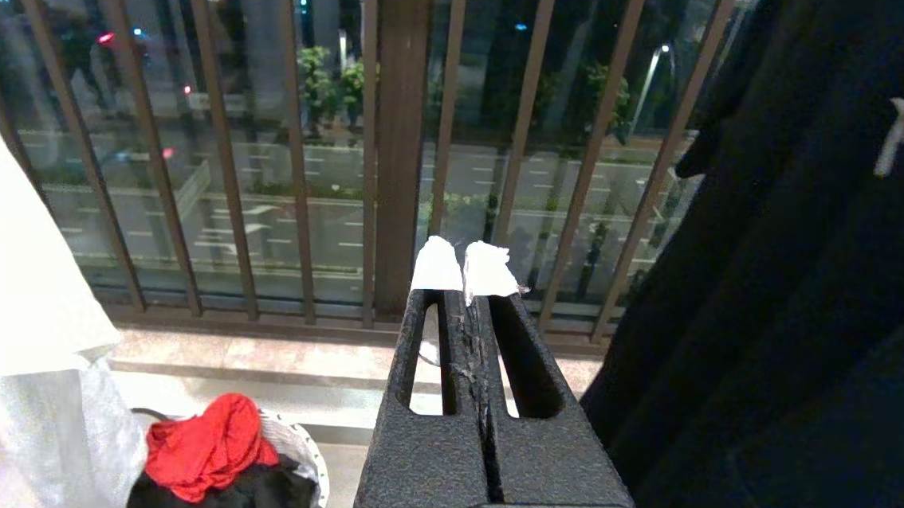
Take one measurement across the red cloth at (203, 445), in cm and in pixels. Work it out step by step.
True size ≈ 12.8 cm
Edge pixels: (192, 417), (222, 489)
Size in the image = √((222 − 192)² + (489 − 417)²) = 78 px
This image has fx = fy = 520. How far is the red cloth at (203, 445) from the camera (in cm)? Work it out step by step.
Distance from the camera = focal length × true size / size in the image = 520 × 12.8 / 78 = 85.3 cm
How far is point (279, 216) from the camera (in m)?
1.002
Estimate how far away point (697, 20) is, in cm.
72.2
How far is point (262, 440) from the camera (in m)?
0.884
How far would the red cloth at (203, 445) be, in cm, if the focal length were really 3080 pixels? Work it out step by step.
Distance from the camera = focal length × true size / size in the image = 3080 × 12.8 / 78 = 505.4 cm
